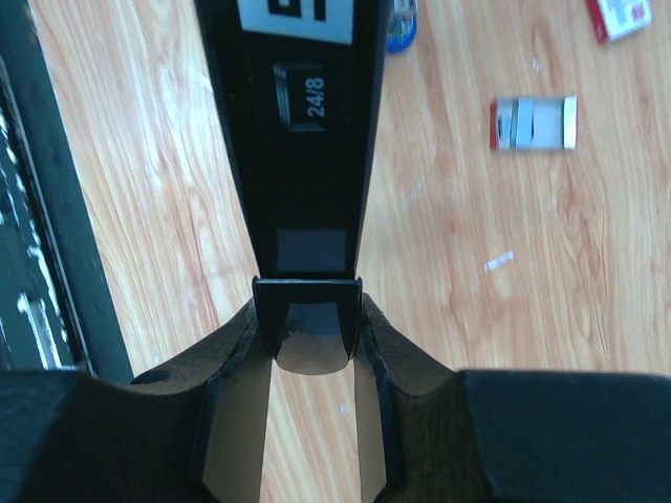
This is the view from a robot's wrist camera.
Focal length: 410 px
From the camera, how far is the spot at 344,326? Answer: 107 millimetres
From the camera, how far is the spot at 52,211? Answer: 294 millimetres
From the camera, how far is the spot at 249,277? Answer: 304 millimetres
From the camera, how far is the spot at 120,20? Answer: 277 millimetres
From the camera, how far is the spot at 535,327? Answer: 338 millimetres
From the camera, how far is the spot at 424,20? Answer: 304 millimetres
